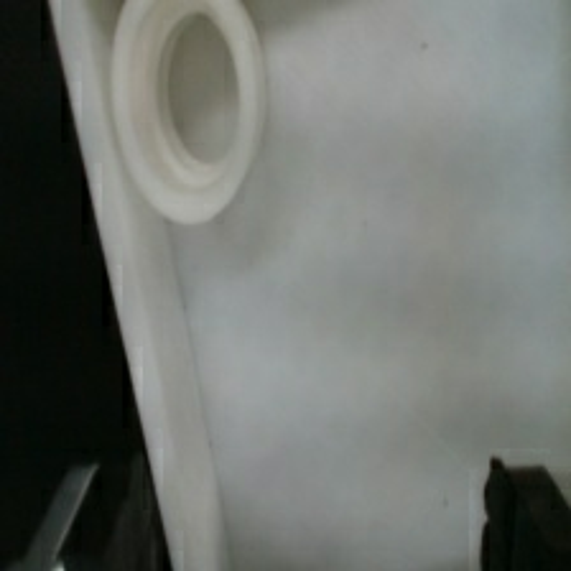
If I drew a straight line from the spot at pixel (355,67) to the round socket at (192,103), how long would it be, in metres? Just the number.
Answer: 0.047
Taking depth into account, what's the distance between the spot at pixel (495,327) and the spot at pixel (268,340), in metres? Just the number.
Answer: 0.070
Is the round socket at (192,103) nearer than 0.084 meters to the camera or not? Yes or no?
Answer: No
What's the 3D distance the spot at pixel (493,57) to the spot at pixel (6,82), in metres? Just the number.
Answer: 0.140
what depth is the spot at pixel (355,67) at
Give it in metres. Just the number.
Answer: 0.114
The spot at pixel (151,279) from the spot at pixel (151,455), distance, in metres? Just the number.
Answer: 0.027
